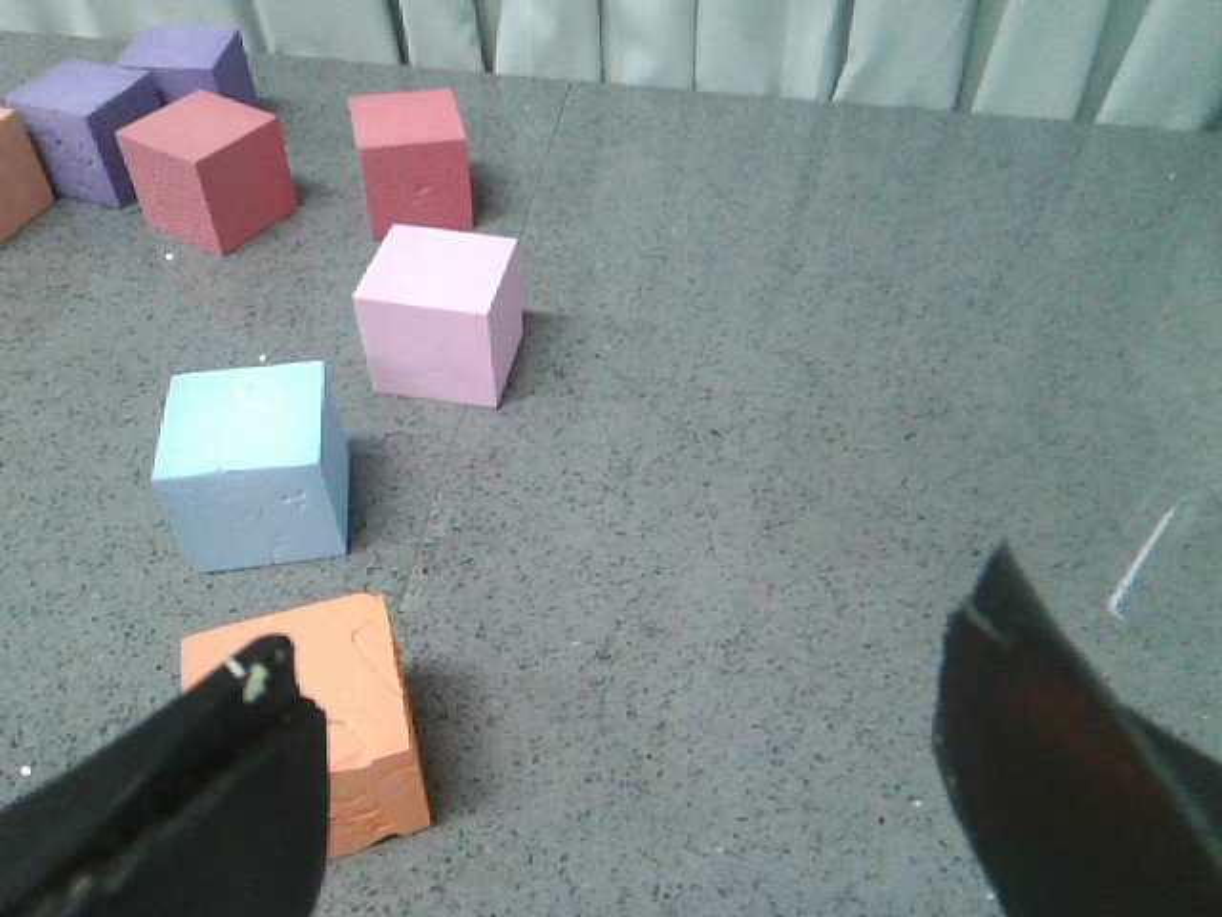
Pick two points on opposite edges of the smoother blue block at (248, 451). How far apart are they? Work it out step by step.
True span ≈ 8.3 cm
Edges: (239, 367), (261, 566)
Span in the image = √((261 - 239)² + (566 - 367)²) = 200 px
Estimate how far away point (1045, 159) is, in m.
0.642
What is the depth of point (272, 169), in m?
0.541
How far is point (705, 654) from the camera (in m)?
0.370
